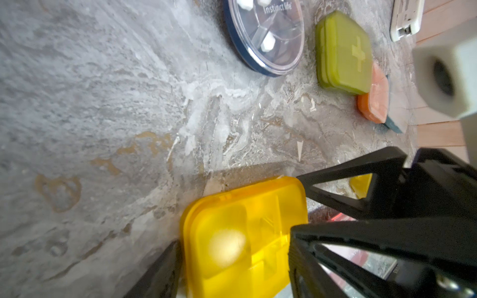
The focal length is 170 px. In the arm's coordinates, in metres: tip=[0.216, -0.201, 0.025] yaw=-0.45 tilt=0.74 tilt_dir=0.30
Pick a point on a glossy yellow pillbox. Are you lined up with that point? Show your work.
Glossy yellow pillbox: at (246, 250)
Where the gripper would land if lowered straight down: (234, 246)
Gap right in the image ≈ 0.005 m
Gap up in the image ≈ -0.001 m
Image right, in the arm's axes = (cos(yaw), sin(yaw)) = (cos(-0.45), sin(-0.45)) = (0.900, -0.435)
Image up, in the arm's axes = (-sin(yaw), cos(yaw)) = (0.435, 0.900)
Move = gap right × image right + gap up × image up = 0.005 × (0.900, -0.435) + (-0.001) × (0.435, 0.900) = (0.004, -0.003) m
New position = tip + move = (0.216, -0.201) + (0.004, -0.003) = (0.220, -0.204) m
Length of the move = √(0.004² + (-0.003)²) = 0.005 m
Lined up (within 0.02 m)? 0.005 < 0.02, so yes
